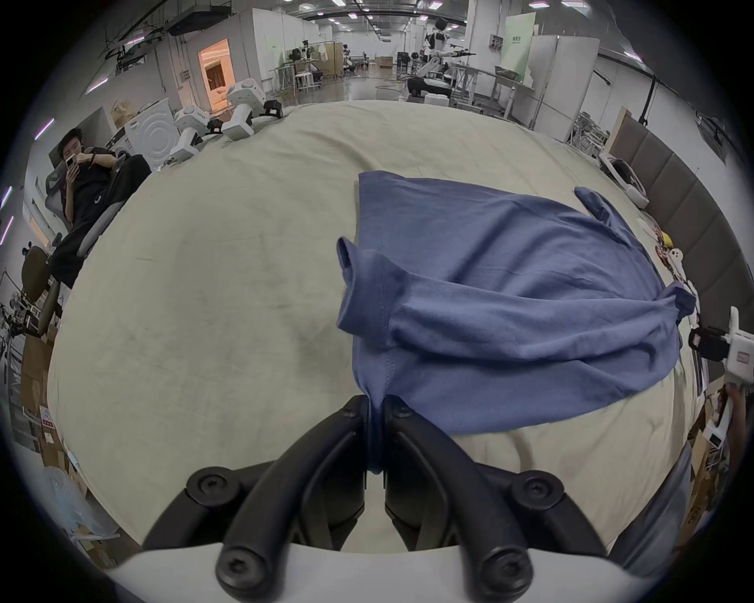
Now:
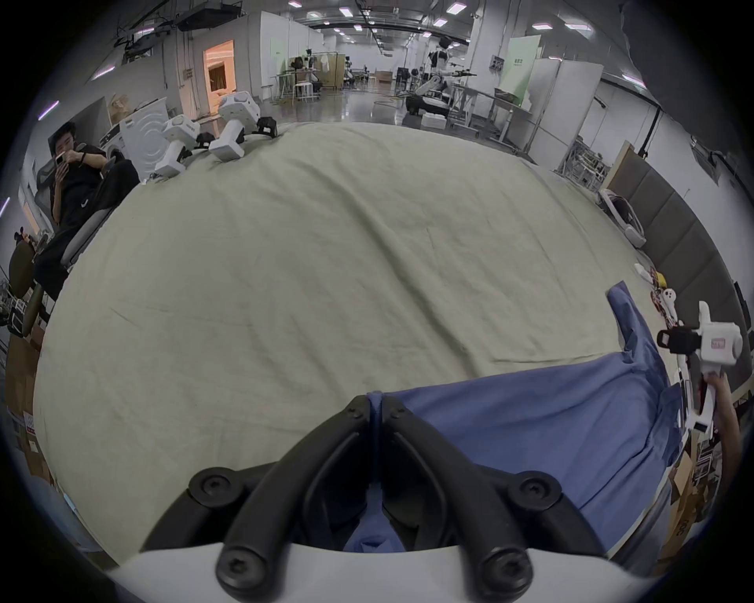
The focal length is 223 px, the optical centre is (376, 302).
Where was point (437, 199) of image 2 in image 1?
[429, 149]
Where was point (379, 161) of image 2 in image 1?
[378, 126]
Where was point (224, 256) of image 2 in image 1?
[243, 197]
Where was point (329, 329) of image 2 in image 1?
[331, 230]
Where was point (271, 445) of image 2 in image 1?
[272, 321]
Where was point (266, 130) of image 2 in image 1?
[273, 111]
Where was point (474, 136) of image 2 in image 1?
[478, 112]
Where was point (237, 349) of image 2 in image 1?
[252, 253]
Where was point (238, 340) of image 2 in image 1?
[254, 246]
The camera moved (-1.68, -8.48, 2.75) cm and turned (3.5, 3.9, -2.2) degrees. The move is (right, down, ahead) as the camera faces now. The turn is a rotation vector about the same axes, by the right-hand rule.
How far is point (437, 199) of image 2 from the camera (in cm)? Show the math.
In image 1: (429, 149)
Lens distortion: too large to triangulate
Estimated depth ≈ 32.8 cm
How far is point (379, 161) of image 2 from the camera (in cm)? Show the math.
In image 1: (378, 126)
Lens distortion: too large to triangulate
Estimated depth ≈ 39.3 cm
